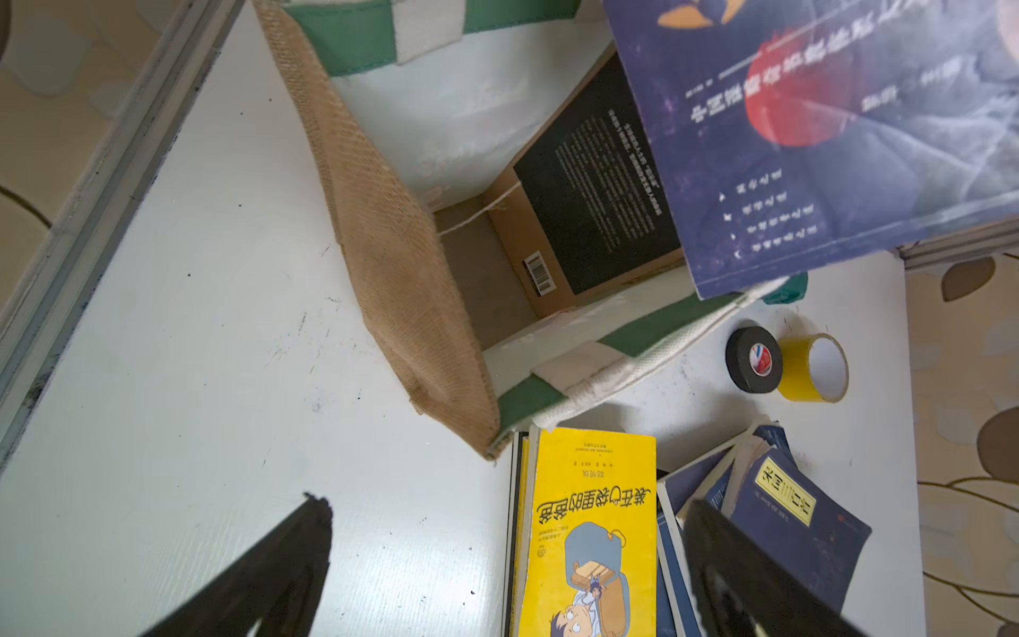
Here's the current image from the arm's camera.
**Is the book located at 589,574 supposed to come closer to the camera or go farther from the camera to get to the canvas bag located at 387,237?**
closer

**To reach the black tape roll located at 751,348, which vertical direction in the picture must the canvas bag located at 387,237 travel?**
down

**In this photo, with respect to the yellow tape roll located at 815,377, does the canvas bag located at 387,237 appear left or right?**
left

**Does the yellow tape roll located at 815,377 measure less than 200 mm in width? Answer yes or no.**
yes

